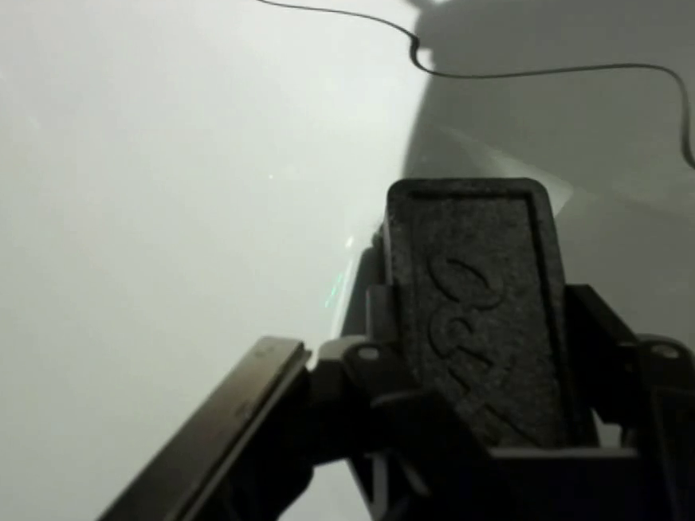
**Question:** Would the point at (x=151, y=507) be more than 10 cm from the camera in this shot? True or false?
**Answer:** False.

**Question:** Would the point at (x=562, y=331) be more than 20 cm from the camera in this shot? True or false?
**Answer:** False.

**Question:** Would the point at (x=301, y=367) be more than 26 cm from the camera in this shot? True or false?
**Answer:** False.

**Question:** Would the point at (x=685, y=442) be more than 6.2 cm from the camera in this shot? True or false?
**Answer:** True.

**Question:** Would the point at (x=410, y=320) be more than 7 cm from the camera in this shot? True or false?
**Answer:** True.

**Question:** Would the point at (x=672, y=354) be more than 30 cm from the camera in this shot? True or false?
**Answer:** False.

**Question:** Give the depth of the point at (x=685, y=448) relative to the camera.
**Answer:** I'd estimate 8.6 cm.

